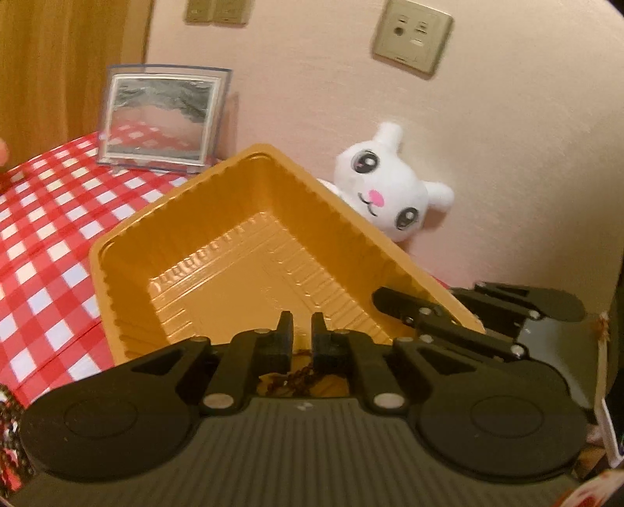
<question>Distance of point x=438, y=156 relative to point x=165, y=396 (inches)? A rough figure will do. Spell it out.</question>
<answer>fifteen inches</answer>
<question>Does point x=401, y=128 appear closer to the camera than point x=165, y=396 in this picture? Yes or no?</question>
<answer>no</answer>
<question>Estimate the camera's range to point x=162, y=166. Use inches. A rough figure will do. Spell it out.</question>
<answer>seventeen inches</answer>
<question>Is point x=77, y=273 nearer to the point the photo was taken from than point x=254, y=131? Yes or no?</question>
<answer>yes</answer>
